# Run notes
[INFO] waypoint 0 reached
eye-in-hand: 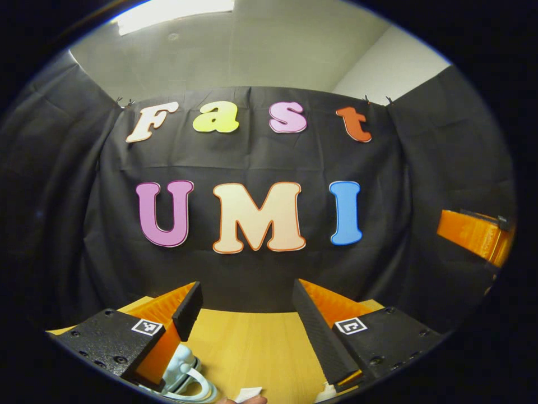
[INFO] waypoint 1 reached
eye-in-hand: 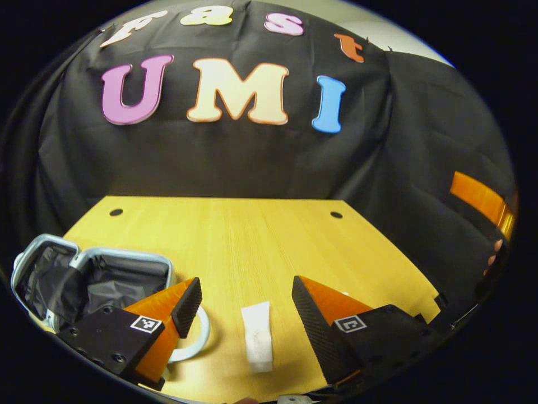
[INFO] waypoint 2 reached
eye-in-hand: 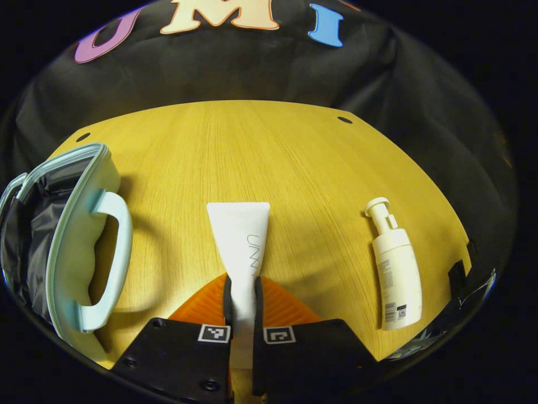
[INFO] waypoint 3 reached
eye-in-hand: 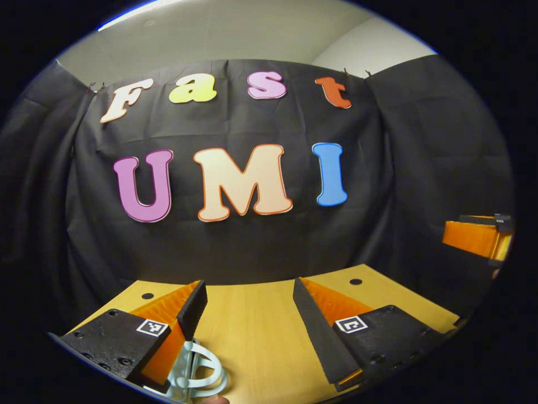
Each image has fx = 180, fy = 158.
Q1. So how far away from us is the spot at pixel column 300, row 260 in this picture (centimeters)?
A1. 70.3 cm.

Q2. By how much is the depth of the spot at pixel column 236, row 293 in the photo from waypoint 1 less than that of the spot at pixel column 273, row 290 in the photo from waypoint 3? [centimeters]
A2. 29.7 cm.

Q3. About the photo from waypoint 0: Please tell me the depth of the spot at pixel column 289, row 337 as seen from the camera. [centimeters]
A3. 42.5 cm.

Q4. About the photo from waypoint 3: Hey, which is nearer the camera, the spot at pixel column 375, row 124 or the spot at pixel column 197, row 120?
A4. The spot at pixel column 197, row 120.

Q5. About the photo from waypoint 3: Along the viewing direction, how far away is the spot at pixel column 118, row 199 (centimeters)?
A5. 56.4 cm.

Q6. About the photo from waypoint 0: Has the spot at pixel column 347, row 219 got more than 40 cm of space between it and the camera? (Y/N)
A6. Y.

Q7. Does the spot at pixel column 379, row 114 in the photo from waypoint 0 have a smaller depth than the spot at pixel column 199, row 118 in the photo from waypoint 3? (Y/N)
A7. N.

